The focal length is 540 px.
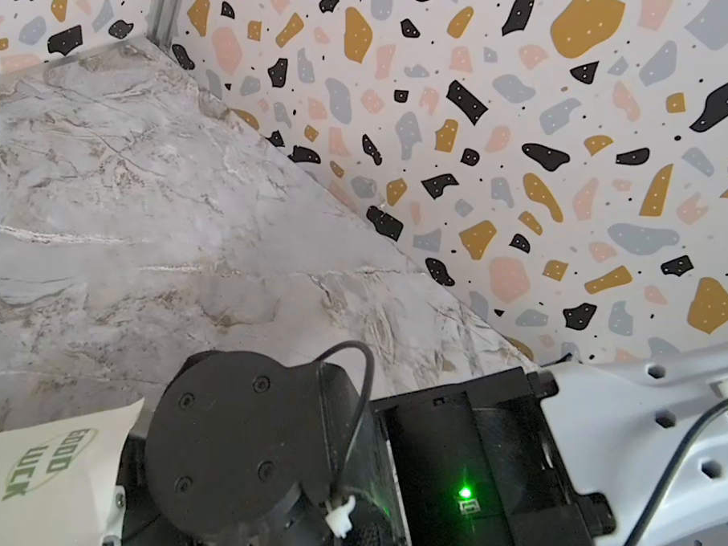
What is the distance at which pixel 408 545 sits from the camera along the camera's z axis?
8.35 inches

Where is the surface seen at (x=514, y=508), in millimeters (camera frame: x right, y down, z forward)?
(51, 79, 210)

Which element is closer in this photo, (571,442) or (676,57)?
(571,442)

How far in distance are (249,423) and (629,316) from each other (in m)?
0.68

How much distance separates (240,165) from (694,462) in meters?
0.57

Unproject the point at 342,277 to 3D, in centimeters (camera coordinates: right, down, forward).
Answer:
(-3.2, 0.5, 64.1)

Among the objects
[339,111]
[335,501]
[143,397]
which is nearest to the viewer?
[335,501]

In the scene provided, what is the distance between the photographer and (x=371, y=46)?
27.39 inches

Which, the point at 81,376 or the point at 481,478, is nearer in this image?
the point at 481,478

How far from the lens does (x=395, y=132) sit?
0.74 m

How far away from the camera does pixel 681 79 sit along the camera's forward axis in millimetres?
611

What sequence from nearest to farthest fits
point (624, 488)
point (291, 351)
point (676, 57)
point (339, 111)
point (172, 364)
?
1. point (624, 488)
2. point (172, 364)
3. point (291, 351)
4. point (676, 57)
5. point (339, 111)

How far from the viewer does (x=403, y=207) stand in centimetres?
78.1

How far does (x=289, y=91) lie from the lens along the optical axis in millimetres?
763

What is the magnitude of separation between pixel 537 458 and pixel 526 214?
546 millimetres

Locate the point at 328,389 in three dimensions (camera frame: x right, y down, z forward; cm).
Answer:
(-1.3, 3.4, 17.2)

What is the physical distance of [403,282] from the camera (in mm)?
692

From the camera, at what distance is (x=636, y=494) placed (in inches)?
8.05

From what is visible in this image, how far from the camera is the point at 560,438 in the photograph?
0.713 ft

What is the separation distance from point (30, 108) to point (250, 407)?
55.1cm

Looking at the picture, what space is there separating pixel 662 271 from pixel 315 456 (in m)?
0.65

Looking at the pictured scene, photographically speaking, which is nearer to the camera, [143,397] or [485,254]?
[143,397]

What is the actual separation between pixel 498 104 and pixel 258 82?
1.096ft
